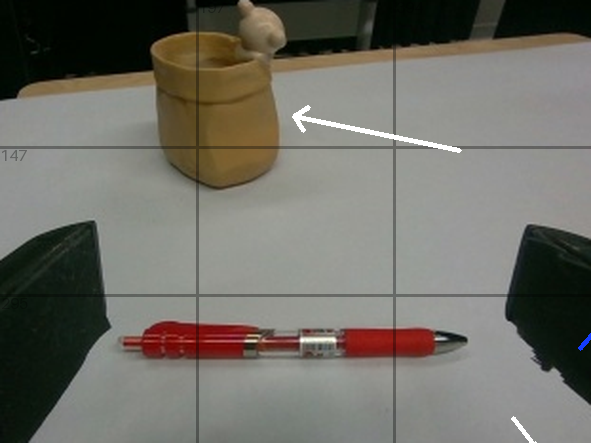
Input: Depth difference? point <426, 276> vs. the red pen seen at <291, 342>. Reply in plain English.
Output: Seen from the camera, point <426, 276> lies further off than the red pen seen at <291, 342> by about 0.045 m.
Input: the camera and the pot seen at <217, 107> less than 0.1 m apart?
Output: no
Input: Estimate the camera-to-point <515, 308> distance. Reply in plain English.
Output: Point <515, 308> is at a depth of 0.089 m.
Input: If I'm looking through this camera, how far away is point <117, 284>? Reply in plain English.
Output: Measured from the camera, point <117, 284> is 0.205 m away.
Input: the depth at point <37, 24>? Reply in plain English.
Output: The camera sees point <37, 24> at a depth of 1.569 m.
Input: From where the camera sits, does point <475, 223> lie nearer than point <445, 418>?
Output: no
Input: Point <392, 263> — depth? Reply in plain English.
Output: From where the picture was taken, point <392, 263> is about 0.230 m away.
